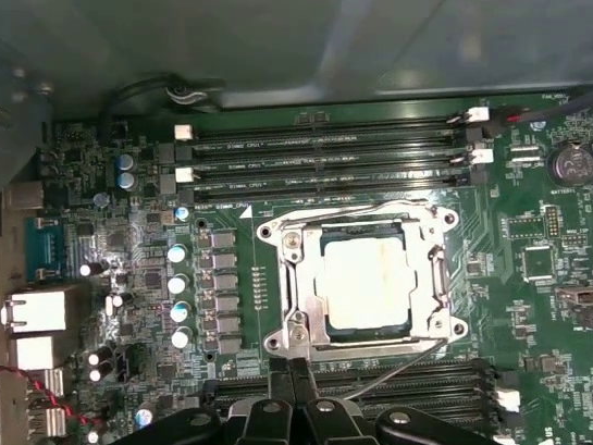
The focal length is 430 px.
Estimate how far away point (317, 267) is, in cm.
21.0
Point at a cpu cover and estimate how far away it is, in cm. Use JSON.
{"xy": [298, 288], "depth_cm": 21.1}
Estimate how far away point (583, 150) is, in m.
0.218
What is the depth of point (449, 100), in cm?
22.2
